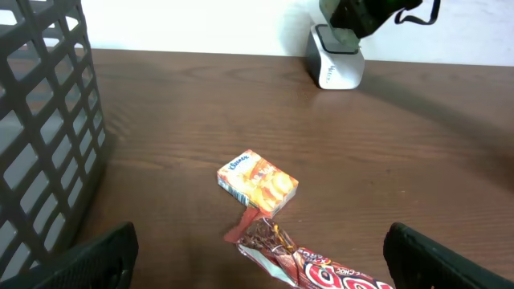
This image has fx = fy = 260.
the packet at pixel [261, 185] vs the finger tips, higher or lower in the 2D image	Higher.
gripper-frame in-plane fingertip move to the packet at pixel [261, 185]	0.3 cm to the right, then 8.6 cm down.
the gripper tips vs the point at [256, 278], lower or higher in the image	Higher.
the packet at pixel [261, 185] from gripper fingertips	17.9 cm.
